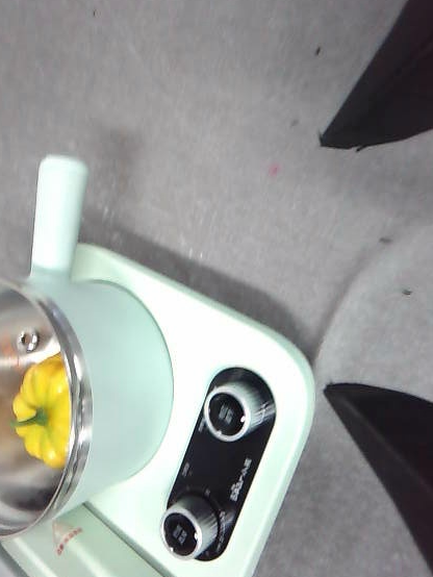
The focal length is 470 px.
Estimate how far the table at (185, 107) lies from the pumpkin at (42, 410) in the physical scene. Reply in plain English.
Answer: That's roughly 26.5 centimeters.
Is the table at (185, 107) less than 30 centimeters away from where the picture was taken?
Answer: No.
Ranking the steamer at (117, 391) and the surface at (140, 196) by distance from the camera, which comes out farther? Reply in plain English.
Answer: The surface at (140, 196) is the more distant one.
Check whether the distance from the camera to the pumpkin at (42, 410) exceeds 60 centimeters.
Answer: No.
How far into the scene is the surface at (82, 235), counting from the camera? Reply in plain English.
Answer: The surface at (82, 235) sits about 46.0 centimeters away.
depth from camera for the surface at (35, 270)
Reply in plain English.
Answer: Approximately 31.4 centimeters.
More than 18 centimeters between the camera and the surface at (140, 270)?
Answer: Yes.
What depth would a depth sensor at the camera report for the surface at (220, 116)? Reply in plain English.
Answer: It's roughly 38.0 centimeters from the lens.
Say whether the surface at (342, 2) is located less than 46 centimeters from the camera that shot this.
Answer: Yes.
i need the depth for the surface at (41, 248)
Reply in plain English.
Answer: I'd say 31.3 centimeters.
